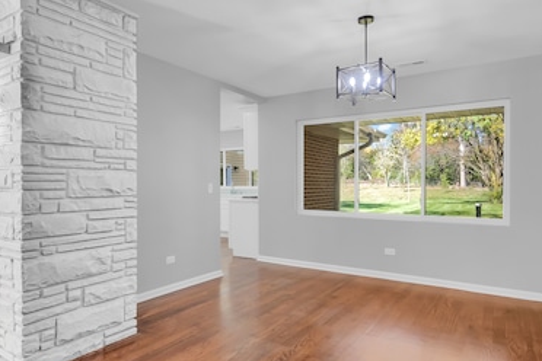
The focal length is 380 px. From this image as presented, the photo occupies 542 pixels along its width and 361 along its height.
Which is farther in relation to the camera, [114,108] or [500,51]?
[500,51]

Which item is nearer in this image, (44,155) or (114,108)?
(44,155)

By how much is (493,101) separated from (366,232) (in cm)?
216

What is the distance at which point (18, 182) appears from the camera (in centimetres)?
233

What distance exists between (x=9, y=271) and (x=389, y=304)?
3413 millimetres

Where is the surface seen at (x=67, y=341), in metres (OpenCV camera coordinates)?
(-1.42, 1.13, 2.54)

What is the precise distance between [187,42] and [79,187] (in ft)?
6.12

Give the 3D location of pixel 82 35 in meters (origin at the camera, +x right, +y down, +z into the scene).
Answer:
(-1.37, -1.04, 2.72)

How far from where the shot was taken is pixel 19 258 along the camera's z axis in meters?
2.30

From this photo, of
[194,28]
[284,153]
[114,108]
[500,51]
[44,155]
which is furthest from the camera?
[284,153]

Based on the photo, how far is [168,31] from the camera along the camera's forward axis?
348cm

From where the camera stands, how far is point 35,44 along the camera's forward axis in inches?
95.8

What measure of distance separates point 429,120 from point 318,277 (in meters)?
2.48

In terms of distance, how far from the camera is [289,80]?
5.21 metres

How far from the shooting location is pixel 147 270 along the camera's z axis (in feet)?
13.0

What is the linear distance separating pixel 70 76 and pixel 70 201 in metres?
0.88

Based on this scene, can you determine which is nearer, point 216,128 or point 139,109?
point 139,109

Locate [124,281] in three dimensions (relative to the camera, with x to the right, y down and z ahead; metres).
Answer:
(-1.18, 0.81, 2.95)

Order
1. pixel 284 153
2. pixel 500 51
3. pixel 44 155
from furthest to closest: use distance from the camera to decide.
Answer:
pixel 284 153, pixel 500 51, pixel 44 155

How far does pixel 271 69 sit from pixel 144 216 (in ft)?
7.54

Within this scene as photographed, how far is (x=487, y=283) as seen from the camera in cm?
451

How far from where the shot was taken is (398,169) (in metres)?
5.27

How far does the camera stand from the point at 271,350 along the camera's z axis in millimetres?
2806
